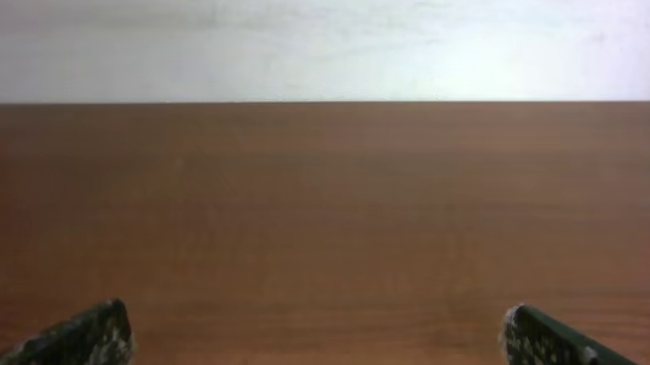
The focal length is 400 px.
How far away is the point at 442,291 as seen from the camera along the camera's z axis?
0.335m

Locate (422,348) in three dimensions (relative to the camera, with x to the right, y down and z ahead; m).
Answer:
(0.072, 0.124, 0.293)

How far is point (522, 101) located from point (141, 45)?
0.595 meters

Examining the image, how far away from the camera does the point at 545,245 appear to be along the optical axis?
375 millimetres

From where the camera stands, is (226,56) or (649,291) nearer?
(649,291)

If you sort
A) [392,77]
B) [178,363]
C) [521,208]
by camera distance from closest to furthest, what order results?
[178,363]
[521,208]
[392,77]

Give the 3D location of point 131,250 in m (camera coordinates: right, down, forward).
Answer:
(-0.183, 0.065, 0.375)

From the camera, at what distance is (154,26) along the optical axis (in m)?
0.572

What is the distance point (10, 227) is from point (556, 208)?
0.568 metres

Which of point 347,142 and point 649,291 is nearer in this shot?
point 649,291

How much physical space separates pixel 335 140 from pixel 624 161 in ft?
1.198

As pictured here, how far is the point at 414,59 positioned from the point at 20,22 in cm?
57.8

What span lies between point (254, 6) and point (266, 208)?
30.6 centimetres

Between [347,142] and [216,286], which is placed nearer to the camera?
[216,286]

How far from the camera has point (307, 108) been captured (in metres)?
0.616

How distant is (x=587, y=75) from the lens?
607 millimetres

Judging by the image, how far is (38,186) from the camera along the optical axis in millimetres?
459

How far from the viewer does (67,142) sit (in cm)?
53.9

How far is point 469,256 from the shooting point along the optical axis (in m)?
0.365

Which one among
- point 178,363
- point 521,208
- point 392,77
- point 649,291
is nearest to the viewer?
point 178,363

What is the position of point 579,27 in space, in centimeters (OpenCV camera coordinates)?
(36.7, -22.3, 56.5)

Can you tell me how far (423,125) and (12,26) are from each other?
613 millimetres

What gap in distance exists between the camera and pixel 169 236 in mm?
390
